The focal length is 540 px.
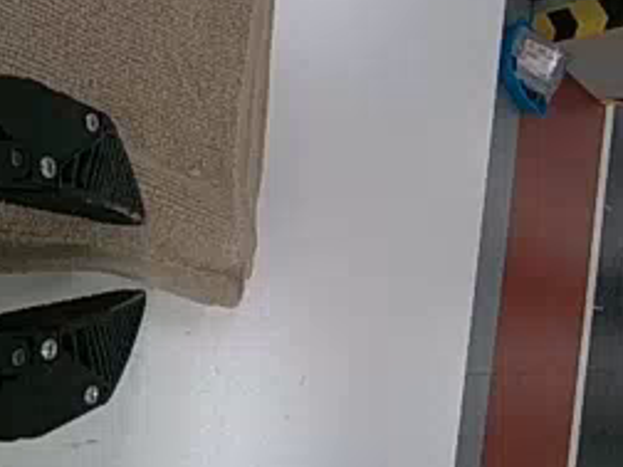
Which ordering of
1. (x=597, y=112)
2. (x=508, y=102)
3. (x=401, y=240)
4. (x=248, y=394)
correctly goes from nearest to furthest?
(x=248, y=394)
(x=401, y=240)
(x=508, y=102)
(x=597, y=112)

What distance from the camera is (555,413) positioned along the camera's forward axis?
2.43 m

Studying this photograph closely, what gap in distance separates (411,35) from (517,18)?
1.95m

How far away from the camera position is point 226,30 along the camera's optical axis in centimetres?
23.6

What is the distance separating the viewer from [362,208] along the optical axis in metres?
0.32

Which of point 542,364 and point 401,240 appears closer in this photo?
point 401,240

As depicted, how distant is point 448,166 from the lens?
0.38 m

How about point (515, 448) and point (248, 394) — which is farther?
point (515, 448)

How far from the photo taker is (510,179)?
6.785 ft

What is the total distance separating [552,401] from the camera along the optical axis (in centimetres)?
240.1

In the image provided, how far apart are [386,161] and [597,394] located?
2.98m

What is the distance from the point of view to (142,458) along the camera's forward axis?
0.23 meters

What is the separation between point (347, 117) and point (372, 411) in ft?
0.58

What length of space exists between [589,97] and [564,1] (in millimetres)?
707

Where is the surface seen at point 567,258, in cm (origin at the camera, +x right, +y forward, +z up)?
(118.8, 244.8, -11.4)

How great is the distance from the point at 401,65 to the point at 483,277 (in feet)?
5.70

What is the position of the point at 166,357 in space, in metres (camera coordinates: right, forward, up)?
(-0.064, 0.236, -0.055)

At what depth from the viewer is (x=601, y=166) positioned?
2689 mm

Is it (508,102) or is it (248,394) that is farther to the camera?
(508,102)

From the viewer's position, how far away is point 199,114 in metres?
0.23

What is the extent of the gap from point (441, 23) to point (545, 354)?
89.91 inches

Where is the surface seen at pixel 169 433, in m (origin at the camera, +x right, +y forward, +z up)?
(-0.063, 0.237, -0.089)

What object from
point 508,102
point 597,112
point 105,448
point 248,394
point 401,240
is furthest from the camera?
point 597,112
